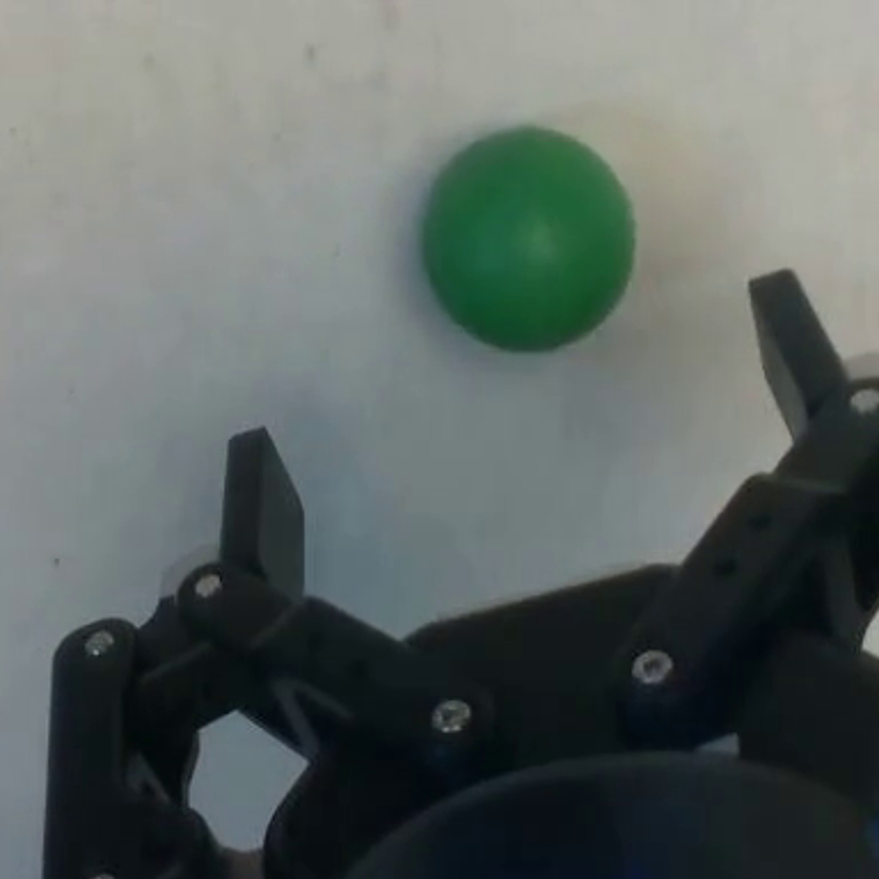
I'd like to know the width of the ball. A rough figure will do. 4 centimetres
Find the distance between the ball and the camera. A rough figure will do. The camera is 27 centimetres from the ball.
